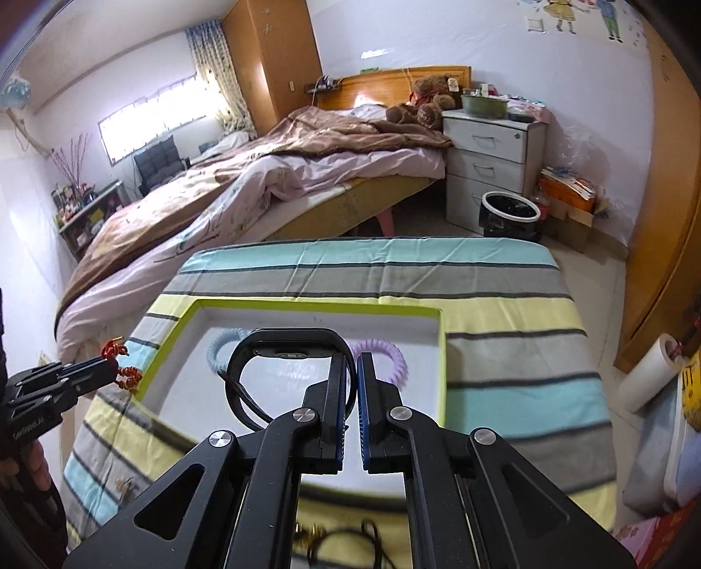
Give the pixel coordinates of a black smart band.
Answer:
(281, 346)

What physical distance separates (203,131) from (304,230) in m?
2.405

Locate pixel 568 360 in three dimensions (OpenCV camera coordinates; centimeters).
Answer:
(20.4, 6.2, 18.1)

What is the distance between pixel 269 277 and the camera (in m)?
0.350

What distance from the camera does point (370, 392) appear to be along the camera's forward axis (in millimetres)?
91

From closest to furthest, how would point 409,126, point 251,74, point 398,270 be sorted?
point 398,270 < point 409,126 < point 251,74

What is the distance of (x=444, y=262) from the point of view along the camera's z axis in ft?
1.013

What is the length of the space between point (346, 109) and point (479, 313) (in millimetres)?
2214

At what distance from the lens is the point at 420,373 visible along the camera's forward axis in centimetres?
21.3

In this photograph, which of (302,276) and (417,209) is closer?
(302,276)

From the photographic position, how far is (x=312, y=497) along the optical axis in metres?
0.153

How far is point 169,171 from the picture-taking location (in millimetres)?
1931

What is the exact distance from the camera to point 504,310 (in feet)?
0.792

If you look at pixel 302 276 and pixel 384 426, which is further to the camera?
pixel 302 276

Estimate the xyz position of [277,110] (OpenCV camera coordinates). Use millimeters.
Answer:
(-614, -1578, 1879)

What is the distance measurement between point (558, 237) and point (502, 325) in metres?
1.245

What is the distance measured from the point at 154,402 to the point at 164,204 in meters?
1.258

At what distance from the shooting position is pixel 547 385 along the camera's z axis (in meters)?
0.173
